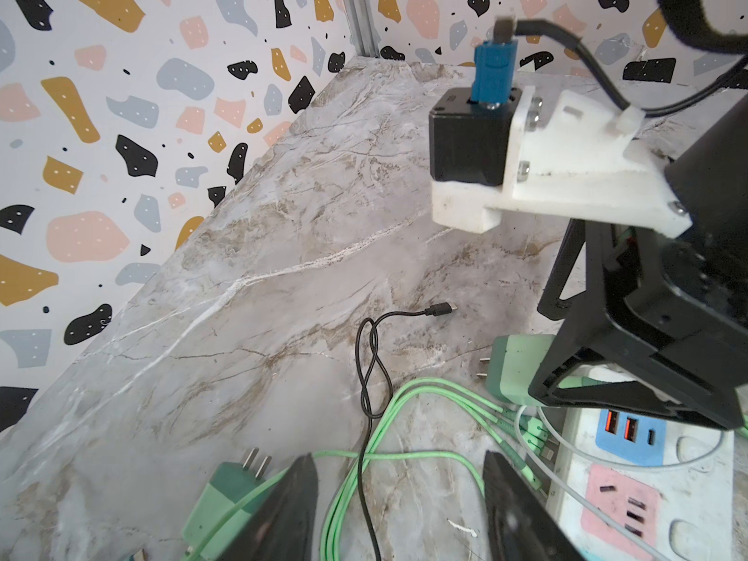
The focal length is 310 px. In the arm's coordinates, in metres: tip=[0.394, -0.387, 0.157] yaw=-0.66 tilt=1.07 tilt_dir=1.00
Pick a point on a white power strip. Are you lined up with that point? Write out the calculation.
White power strip: pixel (673, 505)
Where the gripper would land if it went straight down: (437, 494)
Offset right in the picture ≈ 0.127 m
Offset up in the picture ≈ -0.008 m
Picture right, in the arm's axes = (cos(yaw), sin(yaw)) = (cos(-0.66), sin(-0.66)) = (0.790, -0.613)
Picture up, in the arm's axes = (-sin(yaw), cos(yaw)) = (0.613, 0.790)
Move = offset right · picture right + offset up · picture up = 0.127 · (0.790, -0.613) + (-0.008) · (0.613, 0.790) = (0.095, -0.084) m
Goal = tip + move = (0.394, -0.387) + (0.095, -0.084) = (0.489, -0.471) m
Distance to move = √(0.095² + (-0.084)²) = 0.127 m
Lined up (within 0.02 m)? 0.127 ≥ 0.02, so no
